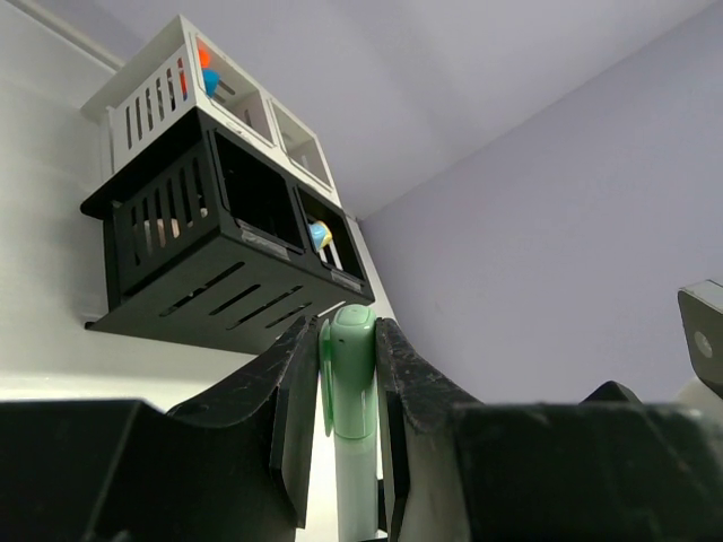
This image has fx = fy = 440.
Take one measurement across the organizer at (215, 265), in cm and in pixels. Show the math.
Actual size ≈ 17.8 cm
Edge pixels: (107, 283), (314, 190)
Size in the image = sqrt((314 - 107)^2 + (283 - 190)^2) = 227 px
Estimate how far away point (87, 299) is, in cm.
29.9
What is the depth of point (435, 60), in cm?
64.7
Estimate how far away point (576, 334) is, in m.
0.731
